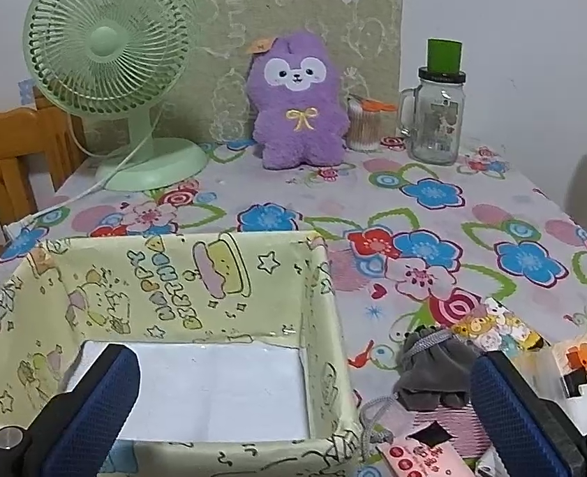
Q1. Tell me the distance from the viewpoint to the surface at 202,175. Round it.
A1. 61 centimetres

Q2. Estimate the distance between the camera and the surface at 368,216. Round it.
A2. 49 centimetres

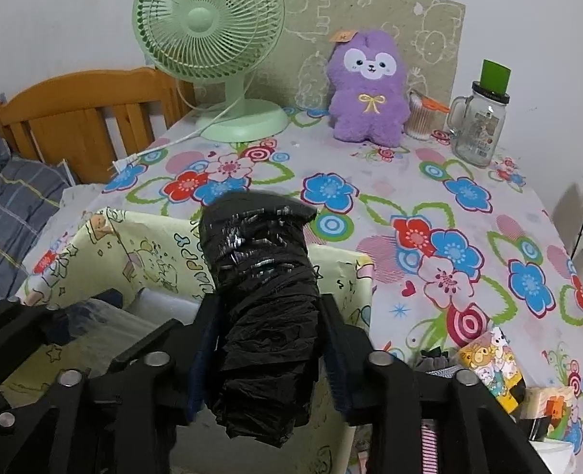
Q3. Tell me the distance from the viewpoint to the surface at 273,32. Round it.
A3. 34 centimetres

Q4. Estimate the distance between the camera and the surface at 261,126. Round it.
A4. 48 centimetres

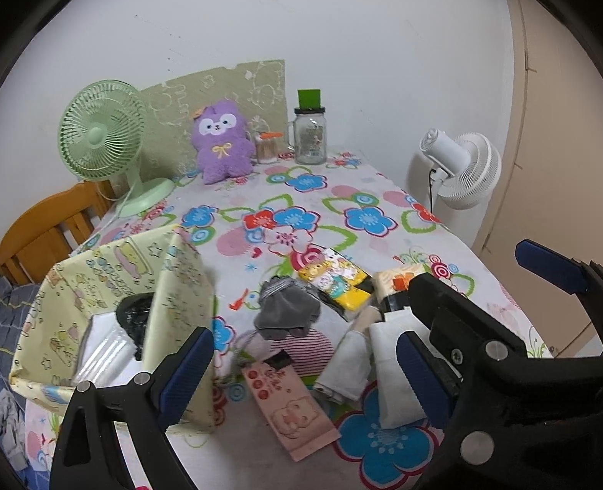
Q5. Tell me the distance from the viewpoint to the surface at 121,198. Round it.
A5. 49 centimetres

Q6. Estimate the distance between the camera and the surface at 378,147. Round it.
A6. 72 centimetres

